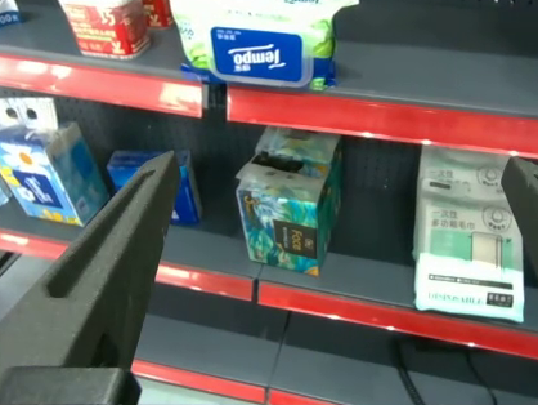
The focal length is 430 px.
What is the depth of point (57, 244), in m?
0.775
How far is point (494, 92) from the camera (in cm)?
47.2
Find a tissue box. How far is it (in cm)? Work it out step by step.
Location: (43, 158)
Edge pixels: (13, 192), (87, 149)
Apparent size = sqrt((87 - 13)^2 + (192 - 149)^2) = 86 px
Physical size: about 15.5 cm
Distance = focal length * physical size / apparent size = 430 * 15.5 / 86 = 77.5 cm
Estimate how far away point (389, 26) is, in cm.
60.3
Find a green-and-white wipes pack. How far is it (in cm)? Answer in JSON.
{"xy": [256, 32], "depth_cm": 42.3}
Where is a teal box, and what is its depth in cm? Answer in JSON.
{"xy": [288, 194], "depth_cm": 63.9}
